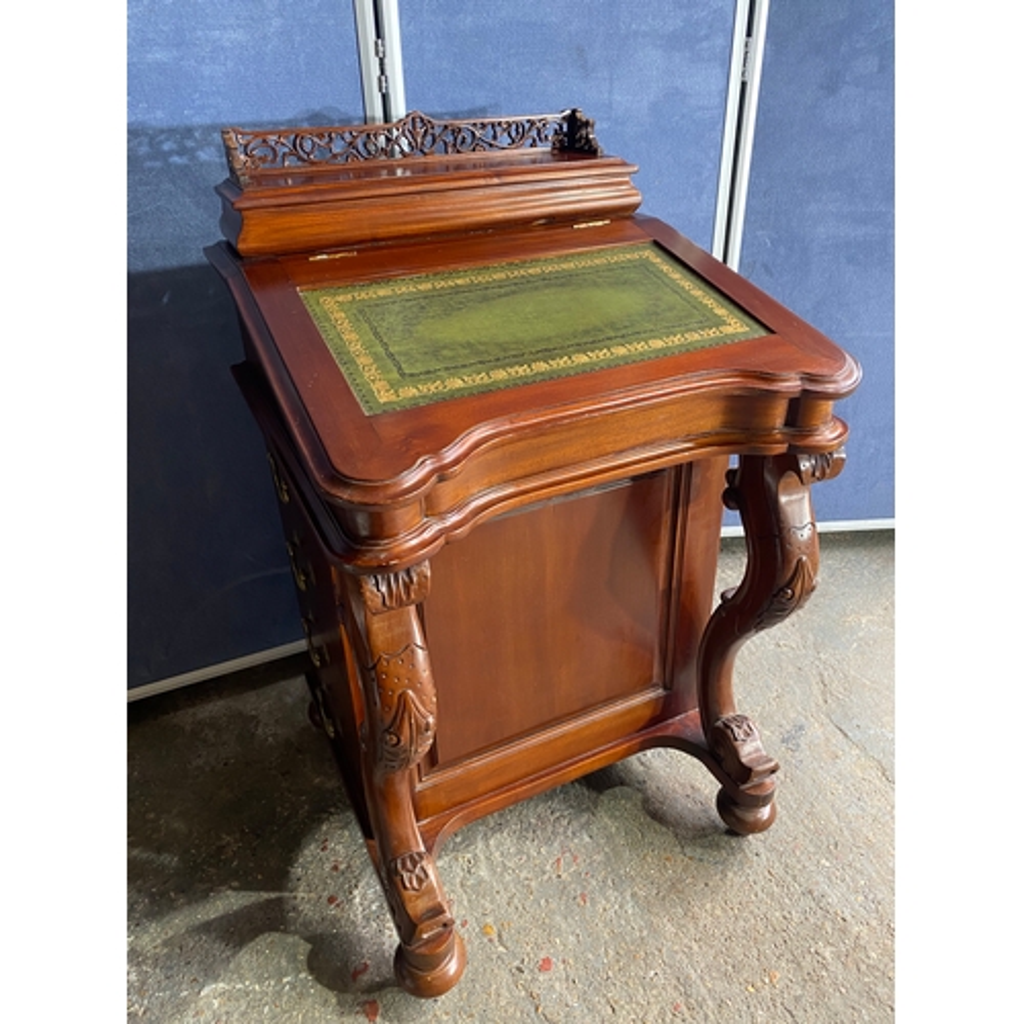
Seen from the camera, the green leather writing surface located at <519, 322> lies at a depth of 135 centimetres.
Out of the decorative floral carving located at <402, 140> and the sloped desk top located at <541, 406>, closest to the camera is the sloped desk top.
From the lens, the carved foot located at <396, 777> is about 145 centimetres away.
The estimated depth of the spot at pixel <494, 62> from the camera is 165 centimetres.
